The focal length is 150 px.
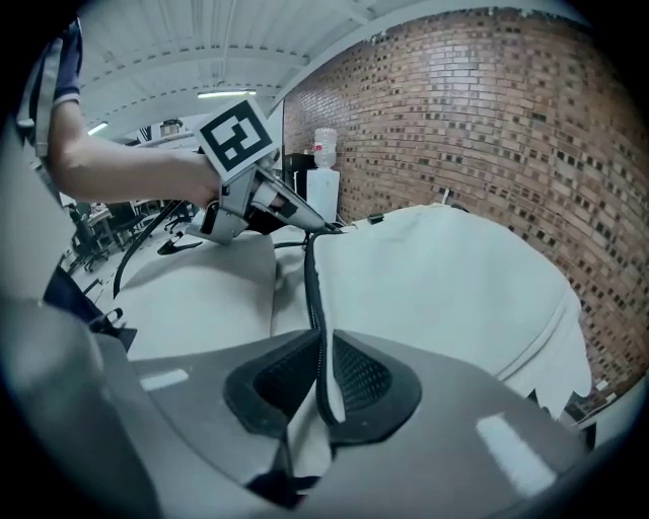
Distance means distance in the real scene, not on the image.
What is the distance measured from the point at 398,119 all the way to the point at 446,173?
626mm

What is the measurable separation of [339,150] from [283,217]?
1912mm

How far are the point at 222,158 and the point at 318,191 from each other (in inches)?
63.97

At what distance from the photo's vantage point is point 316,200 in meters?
1.681

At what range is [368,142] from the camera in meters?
1.284

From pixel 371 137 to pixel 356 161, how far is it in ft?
1.010

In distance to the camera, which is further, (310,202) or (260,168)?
(310,202)

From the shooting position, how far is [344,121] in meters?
1.416

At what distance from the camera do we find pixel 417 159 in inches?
38.70

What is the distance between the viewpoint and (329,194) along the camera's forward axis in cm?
168.0

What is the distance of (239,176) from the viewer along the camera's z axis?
0.398 ft

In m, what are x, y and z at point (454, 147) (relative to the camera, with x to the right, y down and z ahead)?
(0.848, -0.727, 0.725)

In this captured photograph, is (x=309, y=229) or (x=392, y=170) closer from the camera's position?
(x=309, y=229)

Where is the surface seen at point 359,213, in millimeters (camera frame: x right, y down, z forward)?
(354, -484, 1705)

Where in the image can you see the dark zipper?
(312, 284)

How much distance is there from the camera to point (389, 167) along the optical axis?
3.953 ft

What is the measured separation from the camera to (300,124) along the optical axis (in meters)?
2.132

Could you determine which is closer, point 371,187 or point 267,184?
point 267,184
